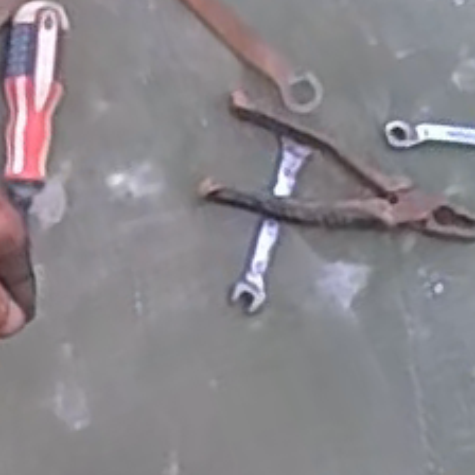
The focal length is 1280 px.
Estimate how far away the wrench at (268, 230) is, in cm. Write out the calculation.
Edge pixels: (299, 144), (242, 312)
Real size across the view ≈ 10.7 cm
Size in pixels = sqrt((299 - 242)^2 + (312 - 144)^2) = 177 px
Depth = focal length * real size / size in pixels = 1280 * 10.7 / 177 = 77.4 cm
